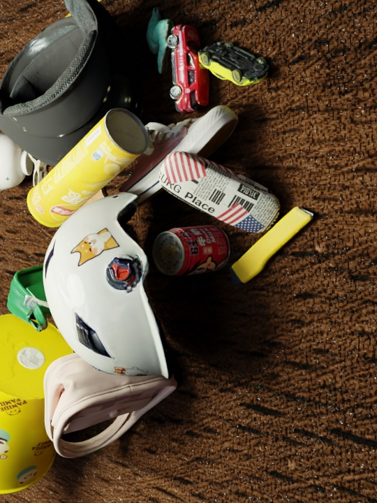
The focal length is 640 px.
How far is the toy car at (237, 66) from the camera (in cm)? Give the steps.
Opposite edges: (201, 49), (264, 78)
Actual span across the view ≈ 9.0 cm
Apparent span = √((264 − 201)² + (78 − 49)²) = 69 px
Distance = focal length × actual span ÷ apparent span = 640 × 9.0 ÷ 69 = 83.5 cm
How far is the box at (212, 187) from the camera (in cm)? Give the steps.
Opposite edges: (162, 162), (276, 218)
Actual span across the view ≈ 16.4 cm
Apparent span = √((276 − 162)² + (218 − 162)²) = 127 px
Distance = focal length × actual span ÷ apparent span = 640 × 16.4 ÷ 127 = 82.6 cm
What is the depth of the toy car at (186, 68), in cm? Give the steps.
Opposite edges: (184, 24), (191, 112)
Actual span across the view ≈ 12.2 cm
Apparent span = √((191 − 184)² + (112 − 24)²) = 88 px
Distance = focal length × actual span ÷ apparent span = 640 × 12.2 ÷ 88 = 88.7 cm
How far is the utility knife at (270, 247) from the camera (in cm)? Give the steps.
Opposite edges: (306, 209), (233, 282)
Actual span across the view ≈ 13.4 cm
Apparent span = √((306 − 233)² + (282 − 209)²) = 103 px
Distance = focal length × actual span ÷ apparent span = 640 × 13.4 ÷ 103 = 83.3 cm
